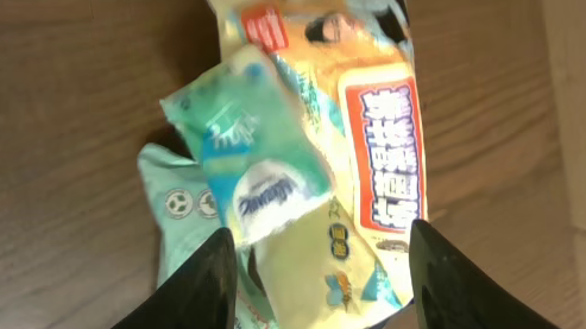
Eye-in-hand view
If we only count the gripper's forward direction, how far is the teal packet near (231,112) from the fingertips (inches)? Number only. 2.7
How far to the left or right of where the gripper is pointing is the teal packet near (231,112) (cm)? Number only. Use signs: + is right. -3.3
